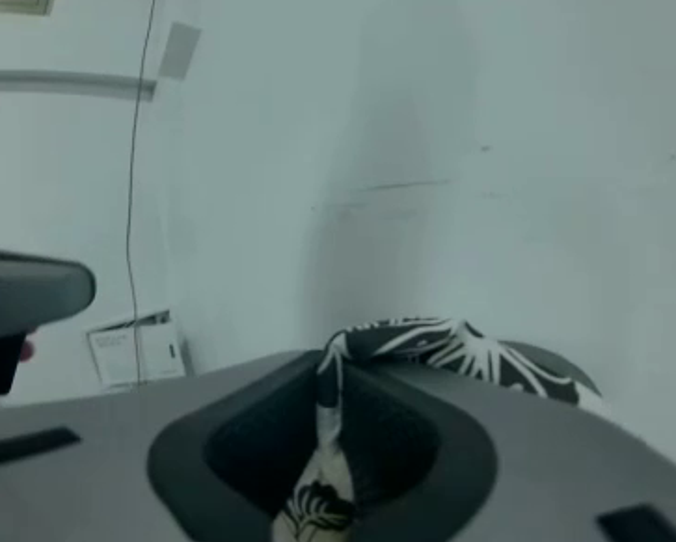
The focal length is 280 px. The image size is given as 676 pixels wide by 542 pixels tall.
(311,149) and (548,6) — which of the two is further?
(311,149)

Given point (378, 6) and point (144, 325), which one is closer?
point (378, 6)

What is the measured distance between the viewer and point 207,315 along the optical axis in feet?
3.003

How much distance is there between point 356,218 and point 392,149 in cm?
13.5

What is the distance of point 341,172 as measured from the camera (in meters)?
0.488

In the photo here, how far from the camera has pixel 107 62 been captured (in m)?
0.579

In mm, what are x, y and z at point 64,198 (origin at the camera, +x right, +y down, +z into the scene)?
(-841, -180, 626)

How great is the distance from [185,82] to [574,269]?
1.201 meters

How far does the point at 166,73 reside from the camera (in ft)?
2.425

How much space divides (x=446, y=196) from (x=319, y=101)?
30.8cm

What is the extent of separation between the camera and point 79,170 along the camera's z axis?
644 millimetres

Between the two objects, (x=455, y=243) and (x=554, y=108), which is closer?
(x=554, y=108)

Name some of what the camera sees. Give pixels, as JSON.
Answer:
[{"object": "cushion", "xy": [315, 490]}]

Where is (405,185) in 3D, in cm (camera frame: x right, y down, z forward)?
(10.7, -13.2, 42.3)

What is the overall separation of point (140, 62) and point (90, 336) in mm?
937

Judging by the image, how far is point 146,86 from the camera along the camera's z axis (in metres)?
0.723

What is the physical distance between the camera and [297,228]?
586 millimetres

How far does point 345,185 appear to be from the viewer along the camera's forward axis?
19.30 inches
